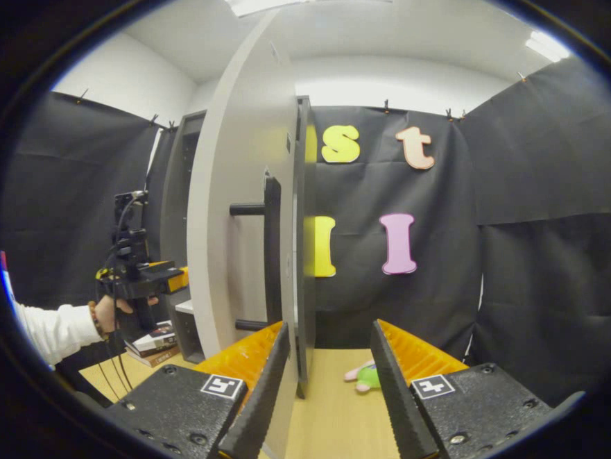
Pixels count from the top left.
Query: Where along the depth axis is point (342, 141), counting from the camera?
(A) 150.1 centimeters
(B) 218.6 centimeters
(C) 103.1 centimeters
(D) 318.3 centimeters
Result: (C)
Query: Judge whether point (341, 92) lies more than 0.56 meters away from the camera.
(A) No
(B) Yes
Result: (B)
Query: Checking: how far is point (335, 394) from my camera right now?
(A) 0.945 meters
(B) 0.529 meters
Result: (B)
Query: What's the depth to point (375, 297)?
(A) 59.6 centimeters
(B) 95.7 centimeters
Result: (B)
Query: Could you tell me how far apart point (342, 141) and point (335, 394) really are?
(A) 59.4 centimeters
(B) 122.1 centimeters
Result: (B)
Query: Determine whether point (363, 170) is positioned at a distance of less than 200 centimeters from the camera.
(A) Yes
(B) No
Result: (A)
